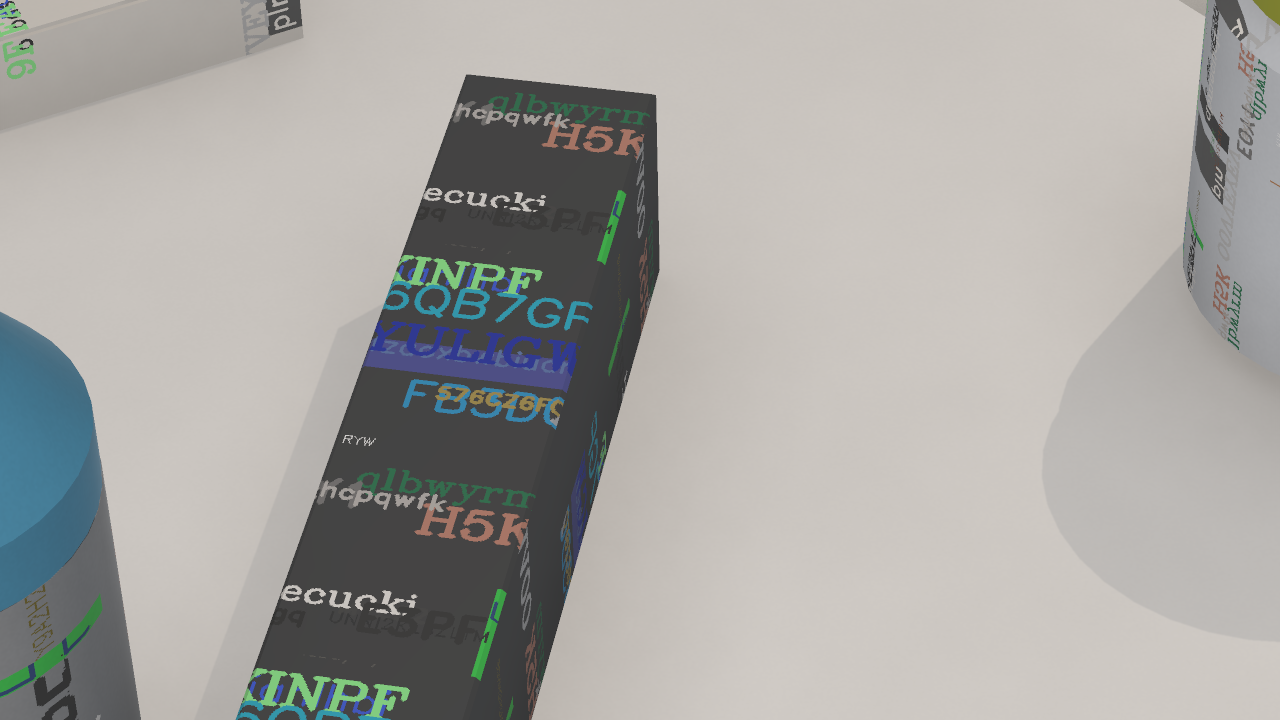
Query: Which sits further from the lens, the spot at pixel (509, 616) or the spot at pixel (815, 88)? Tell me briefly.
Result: That would be the spot at pixel (815, 88).
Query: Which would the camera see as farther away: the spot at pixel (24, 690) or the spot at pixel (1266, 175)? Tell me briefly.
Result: My answer is the spot at pixel (1266, 175).
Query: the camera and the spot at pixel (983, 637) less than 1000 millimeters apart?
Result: Yes
